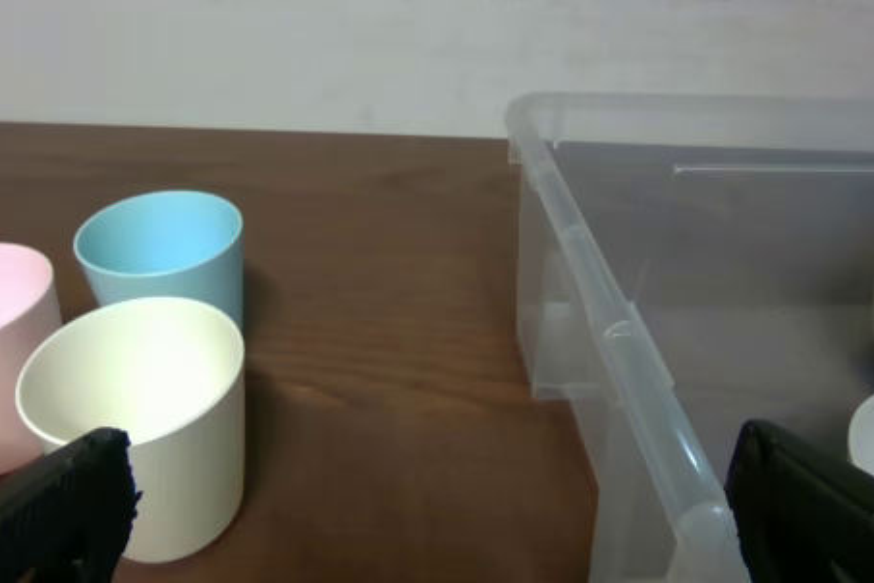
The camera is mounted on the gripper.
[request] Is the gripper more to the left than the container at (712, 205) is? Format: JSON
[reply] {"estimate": true}
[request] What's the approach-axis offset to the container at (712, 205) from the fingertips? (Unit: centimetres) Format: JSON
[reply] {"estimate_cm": 25.1}
